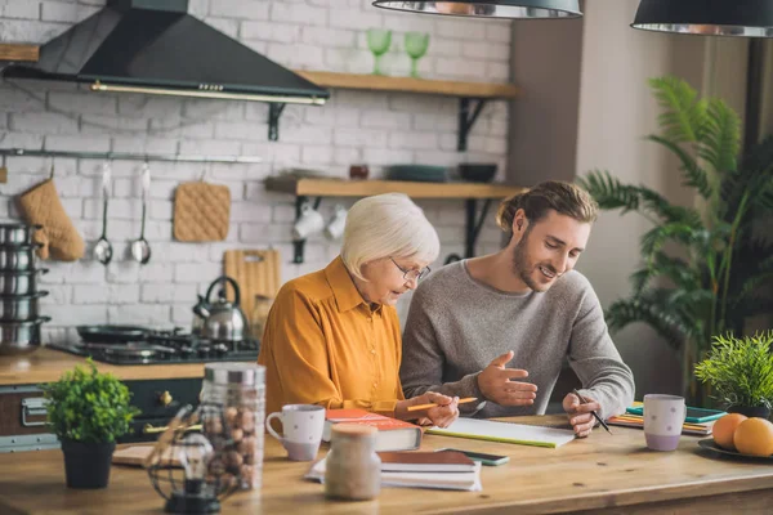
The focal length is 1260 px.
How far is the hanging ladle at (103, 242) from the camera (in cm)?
477.3
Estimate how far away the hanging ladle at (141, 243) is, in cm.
484.8
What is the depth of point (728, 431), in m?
2.85
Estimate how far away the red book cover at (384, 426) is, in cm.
271.3
